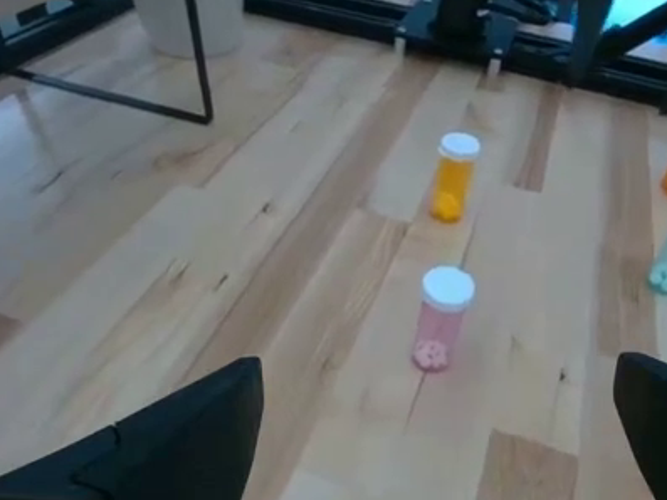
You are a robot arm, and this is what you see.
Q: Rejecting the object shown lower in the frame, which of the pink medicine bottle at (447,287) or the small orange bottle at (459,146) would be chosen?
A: the small orange bottle
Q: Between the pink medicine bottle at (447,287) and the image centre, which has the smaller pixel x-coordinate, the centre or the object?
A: the centre
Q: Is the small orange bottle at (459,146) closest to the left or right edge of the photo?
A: right
